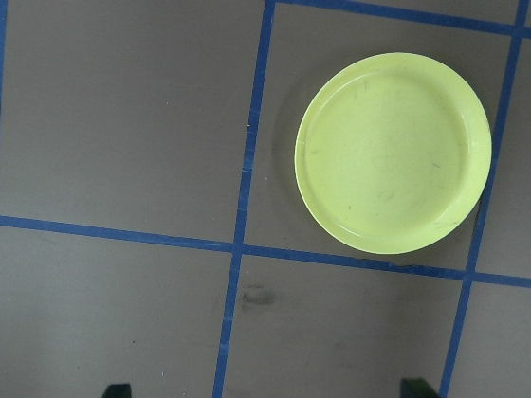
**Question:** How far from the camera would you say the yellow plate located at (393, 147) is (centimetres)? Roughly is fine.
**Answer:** 43 centimetres

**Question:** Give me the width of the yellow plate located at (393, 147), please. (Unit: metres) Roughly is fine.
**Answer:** 0.19 metres

